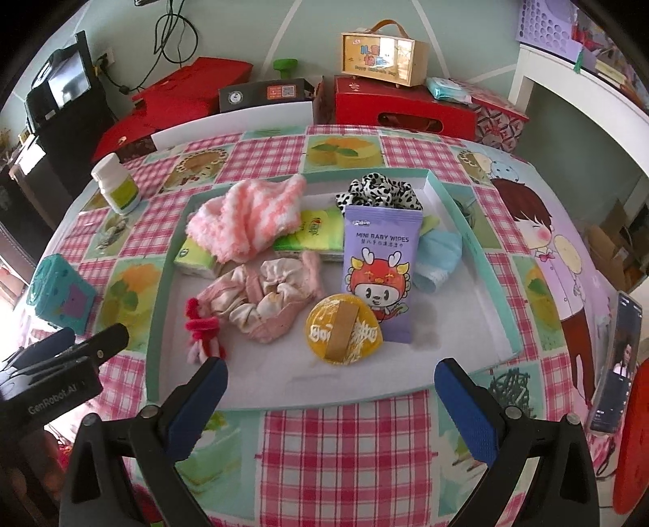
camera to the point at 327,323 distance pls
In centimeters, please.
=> Somewhere near 16.0 centimeters.
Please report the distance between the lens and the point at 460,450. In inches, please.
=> Roughly 5.3 inches.
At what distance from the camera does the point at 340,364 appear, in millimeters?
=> I'd estimate 168 millimeters.
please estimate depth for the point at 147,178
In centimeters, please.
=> That's 33.7 centimeters.
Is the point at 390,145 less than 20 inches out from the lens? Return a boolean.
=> true
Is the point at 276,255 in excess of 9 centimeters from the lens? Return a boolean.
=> true
